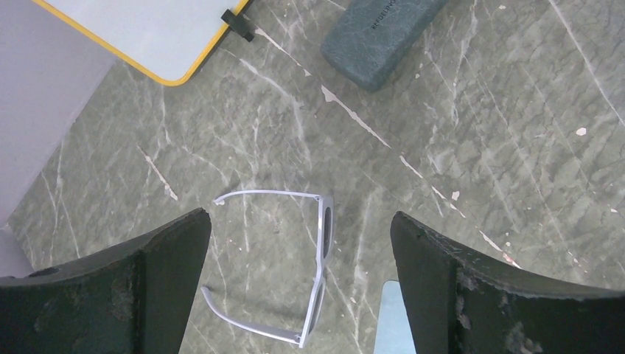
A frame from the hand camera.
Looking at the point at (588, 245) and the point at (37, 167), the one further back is the point at (37, 167).
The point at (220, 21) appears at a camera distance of 14.2 inches.
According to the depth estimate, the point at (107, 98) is 18.0 inches from the camera.
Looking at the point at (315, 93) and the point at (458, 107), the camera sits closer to the point at (458, 107).
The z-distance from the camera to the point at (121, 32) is 13.1 inches.
